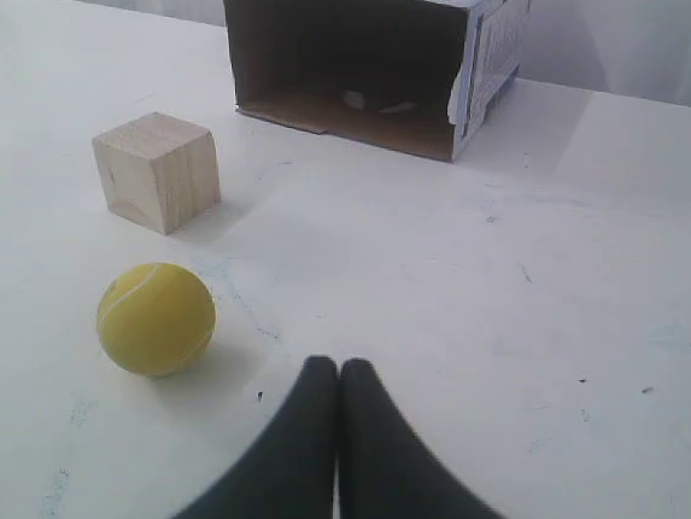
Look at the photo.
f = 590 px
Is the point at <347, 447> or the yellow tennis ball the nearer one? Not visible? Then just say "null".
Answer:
point at <347, 447>
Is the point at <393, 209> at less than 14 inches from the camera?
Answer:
No.
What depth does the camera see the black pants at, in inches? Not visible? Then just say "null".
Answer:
null
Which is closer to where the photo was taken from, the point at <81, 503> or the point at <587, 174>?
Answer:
point at <81, 503>
